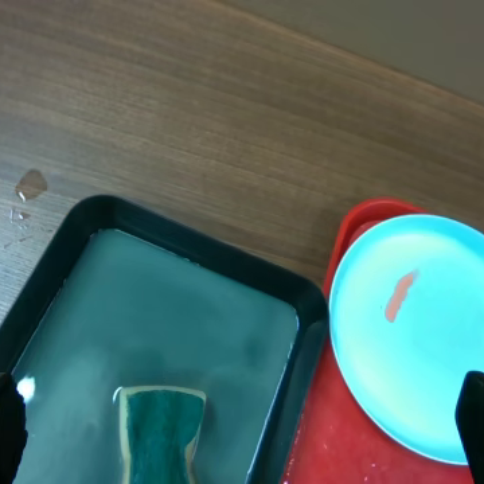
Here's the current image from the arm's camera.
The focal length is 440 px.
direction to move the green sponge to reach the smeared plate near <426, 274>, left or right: right
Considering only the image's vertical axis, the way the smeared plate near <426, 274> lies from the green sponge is up.
